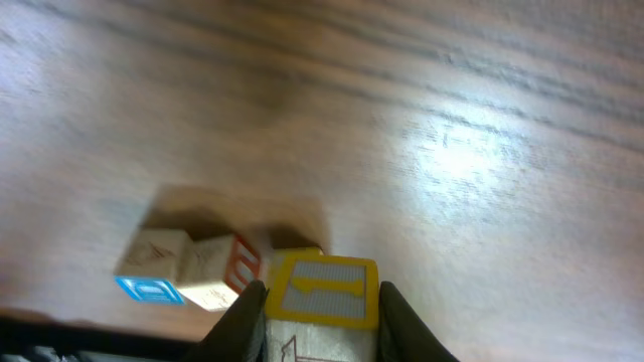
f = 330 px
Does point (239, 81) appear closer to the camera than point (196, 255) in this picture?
yes
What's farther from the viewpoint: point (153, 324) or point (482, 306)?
point (153, 324)
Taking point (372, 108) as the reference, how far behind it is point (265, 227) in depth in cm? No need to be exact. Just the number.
6
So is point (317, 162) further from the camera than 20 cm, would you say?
no
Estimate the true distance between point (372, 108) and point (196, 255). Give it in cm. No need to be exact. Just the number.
13
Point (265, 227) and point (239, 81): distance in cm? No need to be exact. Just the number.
9
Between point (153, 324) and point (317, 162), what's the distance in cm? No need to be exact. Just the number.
26
